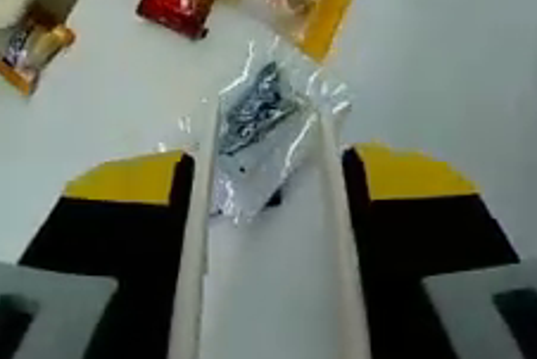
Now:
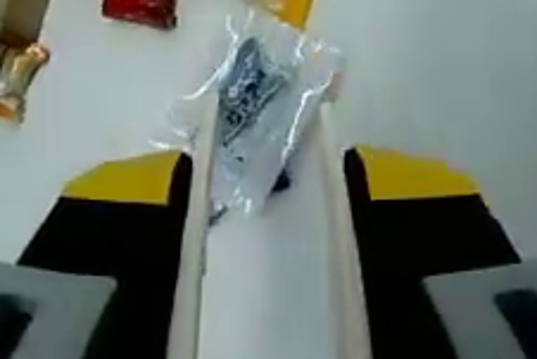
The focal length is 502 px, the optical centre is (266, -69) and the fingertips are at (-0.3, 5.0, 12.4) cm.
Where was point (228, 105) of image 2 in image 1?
[239, 119]
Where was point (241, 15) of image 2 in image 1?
[266, 40]
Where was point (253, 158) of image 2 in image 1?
[254, 171]
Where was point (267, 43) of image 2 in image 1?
[286, 70]
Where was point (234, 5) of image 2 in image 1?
[261, 30]
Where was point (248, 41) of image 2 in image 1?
[269, 64]
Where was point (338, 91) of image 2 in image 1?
[343, 121]
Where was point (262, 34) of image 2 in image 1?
[283, 60]
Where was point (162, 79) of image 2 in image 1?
[182, 84]
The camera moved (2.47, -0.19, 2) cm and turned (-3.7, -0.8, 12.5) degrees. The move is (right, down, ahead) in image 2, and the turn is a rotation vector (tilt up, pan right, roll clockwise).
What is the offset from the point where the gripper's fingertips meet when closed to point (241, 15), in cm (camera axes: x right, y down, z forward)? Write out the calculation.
Same point in image 1: (266, 40)
Lens distortion: small
Without the rotation = (266, 40) rotated by (3.7, 0.8, -12.5) degrees = (293, 3)
Shift in x = 293 - 241 = 52 px
Pixels from centre = 293 - 266 = 27 px
Depth = (focal length × move right - pixels from centre × move ahead) / shift = (502 × 2.47 - 27 × 2) / 52 = (1239.94 - 54) / 52 = 1185.94 / 52 = 22.8 cm
Right of the camera = (x - centre x) × depth / focal length = (241 - 266) × 22.8 / 502 = -1.1 cm
Down from the camera = (y - centre y) × depth / focal length = (15 - (-69)) × 22.8 / 502 = 3.8 cm
Offset = (right, down, depth) - fingertips = (-1.1, 3.8, 22.8) - (-0.3, 5.0, 12.4) = (-0.8, -1.2, 10.4) cm
Between the fingers? no
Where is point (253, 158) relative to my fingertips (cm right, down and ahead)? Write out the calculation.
Same point in image 1: (254, 171)
Lens distortion: too large to triangulate
Depth by eye ≈ 19.0 cm
Right of the camera ≈ -0.5 cm
Down from the camera ≈ 9.2 cm
Offset = (right, down, depth) - fingertips = (-0.5, 9.2, 19.0) - (-0.3, 5.0, 12.4) = (-0.2, 4.2, 6.6) cm
Between the fingers? no
